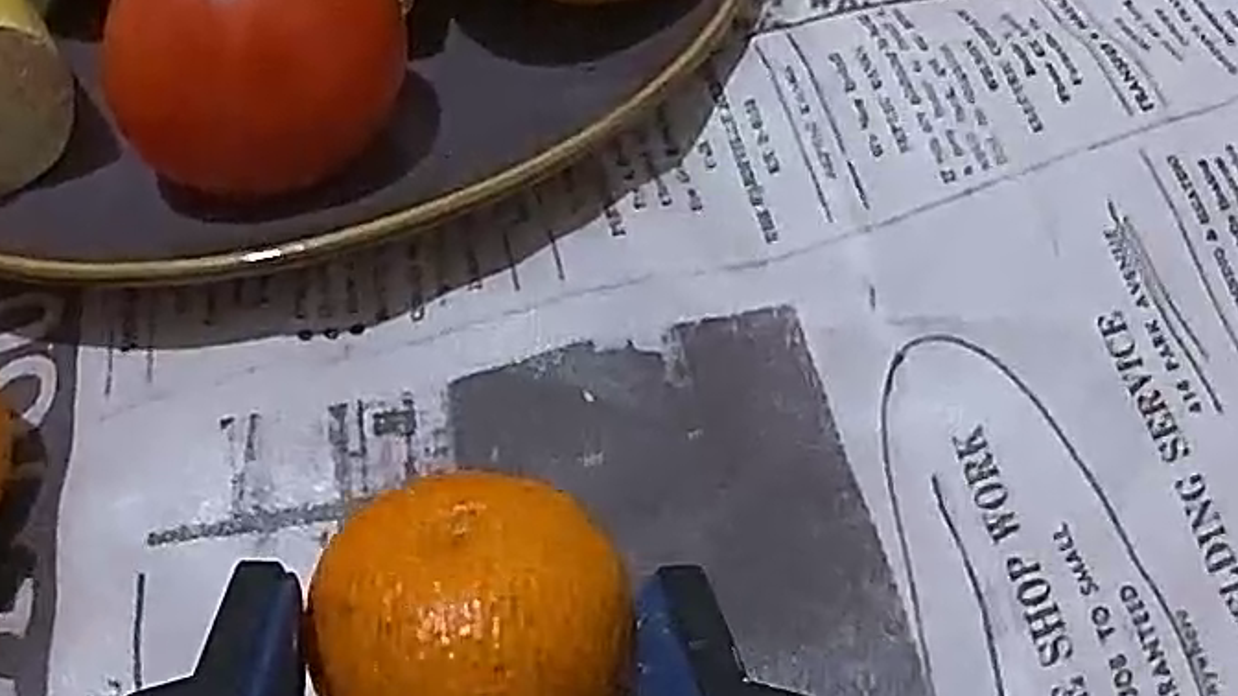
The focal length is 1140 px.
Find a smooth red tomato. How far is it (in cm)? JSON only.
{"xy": [251, 23], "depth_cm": 16.1}
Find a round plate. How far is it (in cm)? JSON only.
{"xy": [516, 81], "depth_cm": 19.7}
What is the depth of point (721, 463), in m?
0.153
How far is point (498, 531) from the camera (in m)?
0.120
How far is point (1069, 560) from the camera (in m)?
0.133
